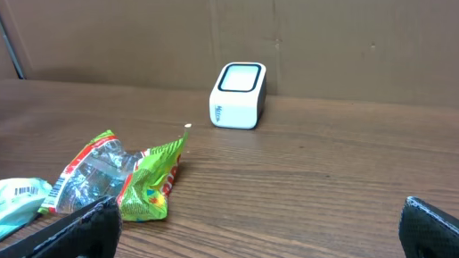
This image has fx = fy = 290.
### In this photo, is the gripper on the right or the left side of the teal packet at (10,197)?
Right.

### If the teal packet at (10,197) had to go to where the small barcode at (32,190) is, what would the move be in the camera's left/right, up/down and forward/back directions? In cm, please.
1.5 cm right / 0.4 cm up / 1.4 cm forward.

